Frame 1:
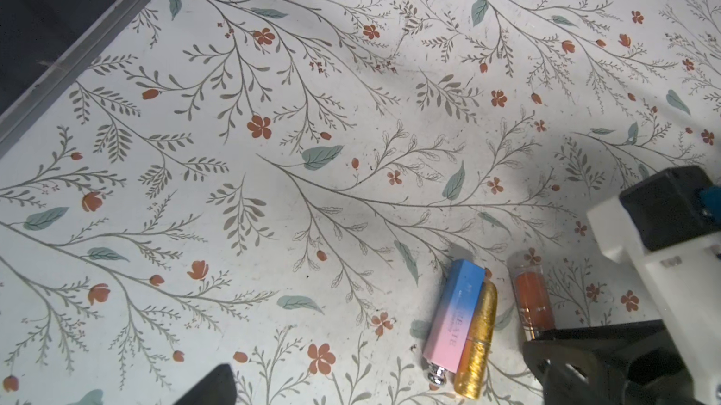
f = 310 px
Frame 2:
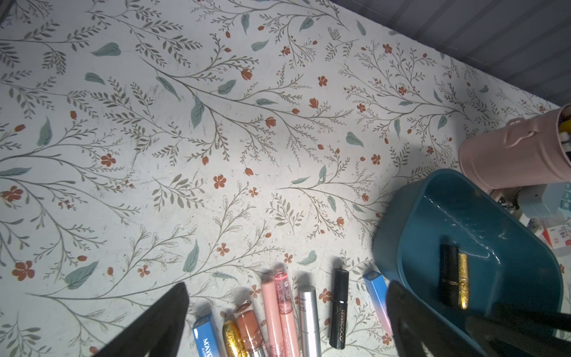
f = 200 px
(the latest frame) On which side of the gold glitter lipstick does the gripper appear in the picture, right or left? Left.
